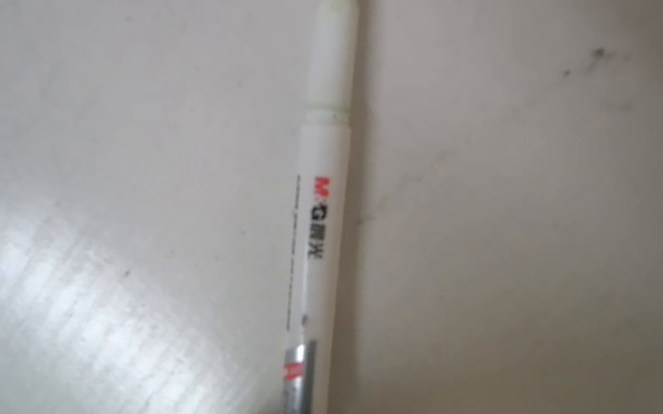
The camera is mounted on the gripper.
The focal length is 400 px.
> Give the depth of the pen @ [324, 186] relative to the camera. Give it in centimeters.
About 8.4 centimeters.
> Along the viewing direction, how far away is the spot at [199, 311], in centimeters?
About 8.9 centimeters.
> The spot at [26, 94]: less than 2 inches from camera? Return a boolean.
False
